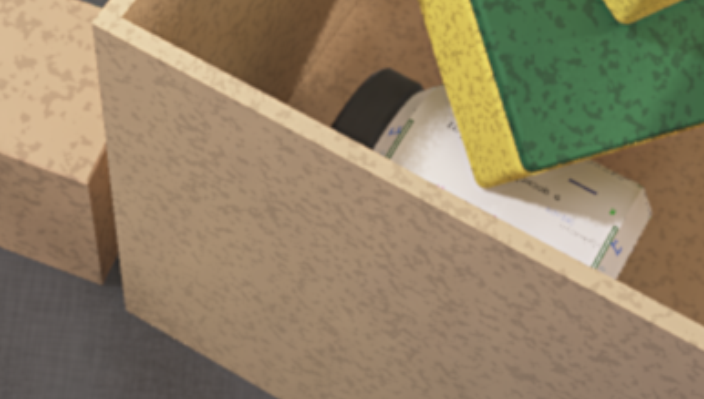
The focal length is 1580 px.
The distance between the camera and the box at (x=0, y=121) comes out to 18.5 inches.
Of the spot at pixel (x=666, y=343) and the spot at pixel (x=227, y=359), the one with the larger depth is the spot at pixel (x=227, y=359).
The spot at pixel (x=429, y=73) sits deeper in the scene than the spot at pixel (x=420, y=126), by 3.9 inches.
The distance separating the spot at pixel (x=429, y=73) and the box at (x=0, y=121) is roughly 6.7 inches.
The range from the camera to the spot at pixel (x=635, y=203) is 18.6 inches.
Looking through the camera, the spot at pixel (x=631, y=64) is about 17.7 inches away.
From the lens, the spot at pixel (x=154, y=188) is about 17.0 inches away.
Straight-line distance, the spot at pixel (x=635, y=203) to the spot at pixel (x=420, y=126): 2.6 inches.
